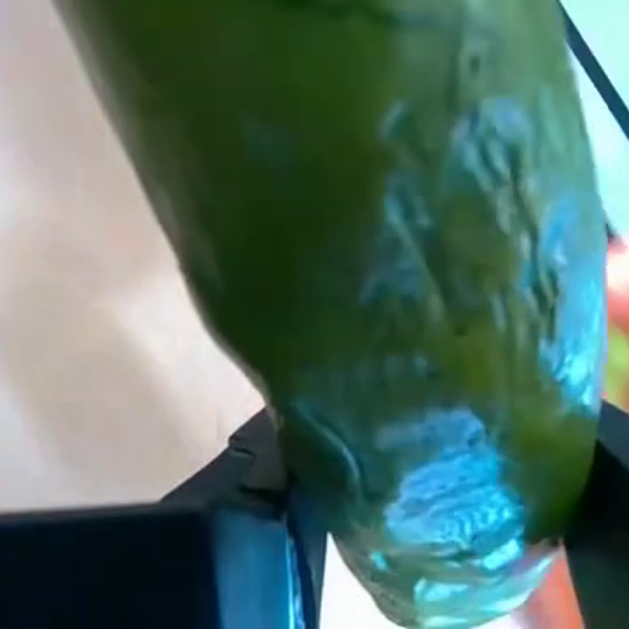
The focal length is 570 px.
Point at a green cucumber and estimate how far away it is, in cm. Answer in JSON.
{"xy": [385, 262], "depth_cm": 5.7}
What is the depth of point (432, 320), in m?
0.060
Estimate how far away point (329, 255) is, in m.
0.056
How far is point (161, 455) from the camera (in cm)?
23.0
